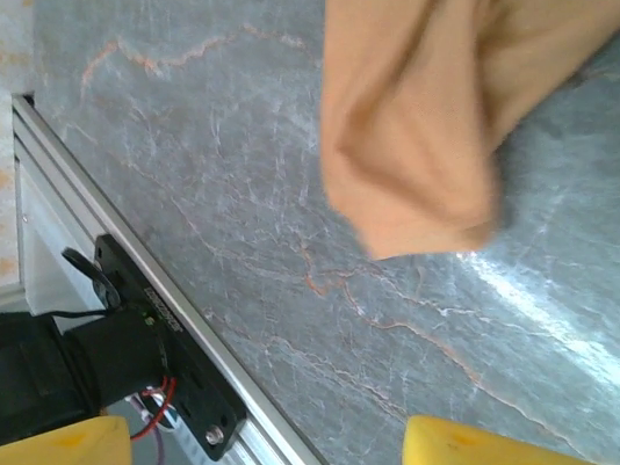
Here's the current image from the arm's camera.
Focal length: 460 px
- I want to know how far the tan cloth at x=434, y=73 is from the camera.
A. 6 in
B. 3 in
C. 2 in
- A.
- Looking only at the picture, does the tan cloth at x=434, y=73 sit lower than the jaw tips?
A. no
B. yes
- A.
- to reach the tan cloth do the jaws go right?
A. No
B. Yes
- B.
